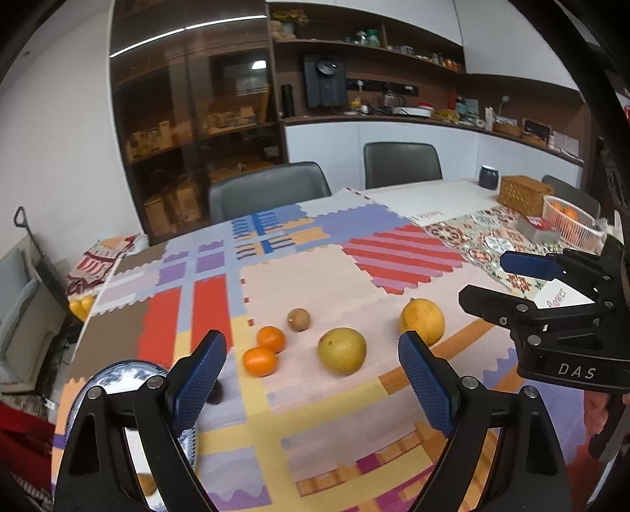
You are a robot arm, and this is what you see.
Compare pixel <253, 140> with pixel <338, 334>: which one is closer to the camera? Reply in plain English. Looking at pixel <253, 140> and pixel <338, 334>, what sits nearer the lens is pixel <338, 334>.
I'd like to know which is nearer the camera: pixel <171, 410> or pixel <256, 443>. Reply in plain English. In this photo, of pixel <171, 410> and pixel <256, 443>, the one closer to the camera is pixel <171, 410>.
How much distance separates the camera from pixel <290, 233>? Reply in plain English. The range from the camera to pixel <290, 233> is 0.529 m.
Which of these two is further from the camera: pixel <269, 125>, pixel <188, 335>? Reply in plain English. Of pixel <269, 125> and pixel <188, 335>, the more remote from the camera is pixel <269, 125>.
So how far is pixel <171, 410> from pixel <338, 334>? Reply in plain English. Measured in 3D, the distance from pixel <171, 410> to pixel <338, 334> is 0.185 m.
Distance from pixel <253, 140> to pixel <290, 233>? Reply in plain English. Pixel <290, 233> and pixel <253, 140> are 0.928 m apart.
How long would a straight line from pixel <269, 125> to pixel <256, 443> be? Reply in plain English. Straight-line distance, pixel <269, 125> to pixel <256, 443>: 1.287 m.
